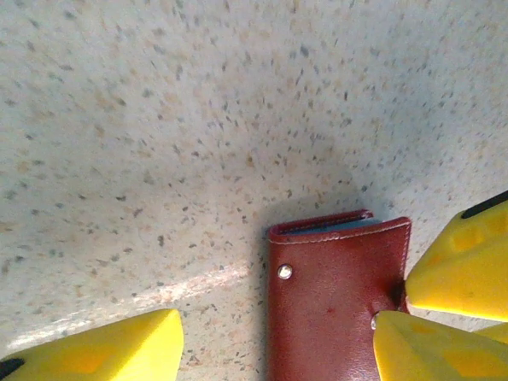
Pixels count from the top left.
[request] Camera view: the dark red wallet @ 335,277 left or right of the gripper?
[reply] right
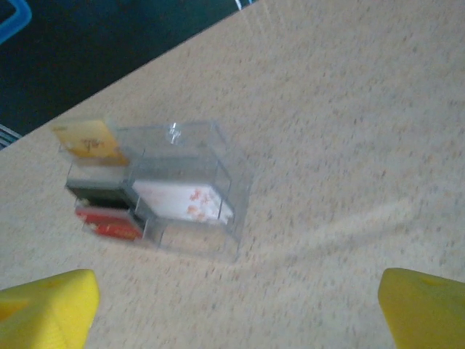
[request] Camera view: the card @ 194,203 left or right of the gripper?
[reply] left
